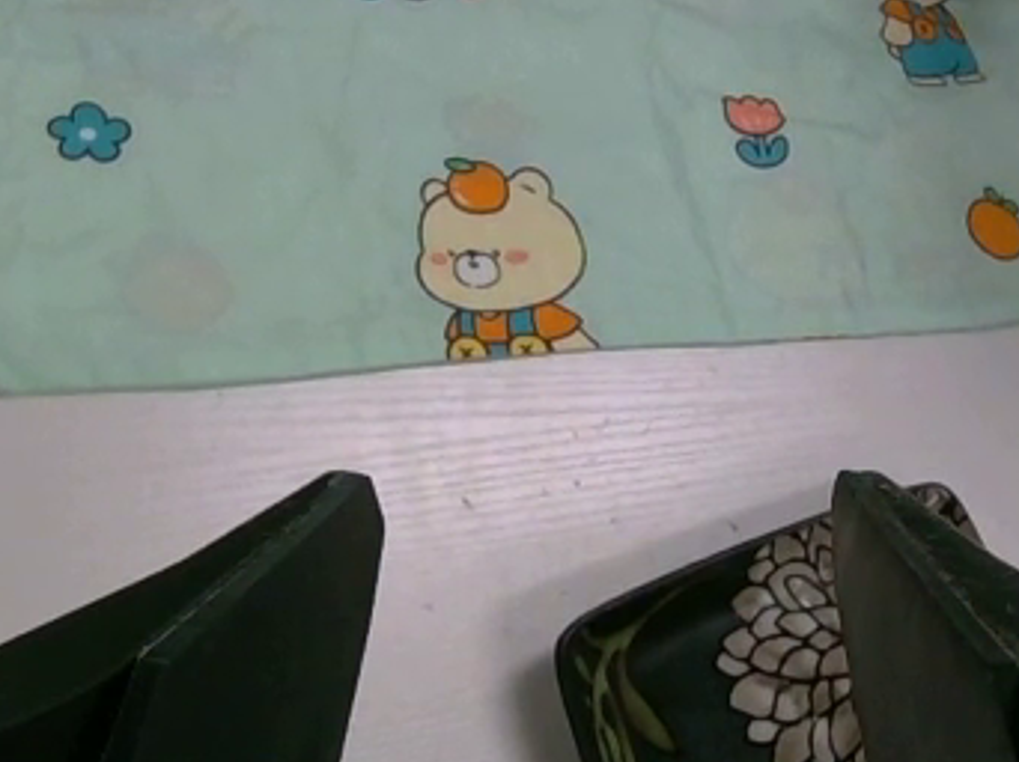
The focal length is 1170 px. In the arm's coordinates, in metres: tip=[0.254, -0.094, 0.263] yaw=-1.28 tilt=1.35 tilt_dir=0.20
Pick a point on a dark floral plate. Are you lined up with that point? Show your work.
Dark floral plate: at (704, 683)
Spot straight below the gripper: (317, 742)
Offset right in the image ≈ 0.132 m
Offset up in the image ≈ 0.025 m
Image right, in the arm's axes = (cos(yaw), sin(yaw)) = (cos(-1.28), sin(-1.28)) = (0.287, -0.958)
Image up, in the arm's axes = (-sin(yaw), cos(yaw)) = (0.958, 0.287)
Move = offset right × image right + offset up × image up = 0.132 × (0.287, -0.958) + 0.025 × (0.958, 0.287) = (0.062, -0.119) m
Target = tip + move = (0.254, -0.094) + (0.062, -0.119) = (0.316, -0.213) m
Length of the move = √(0.062² + (-0.119)²) = 0.134 m
Lined up (within 0.02 m)? 0.134 ≥ 0.02, so no
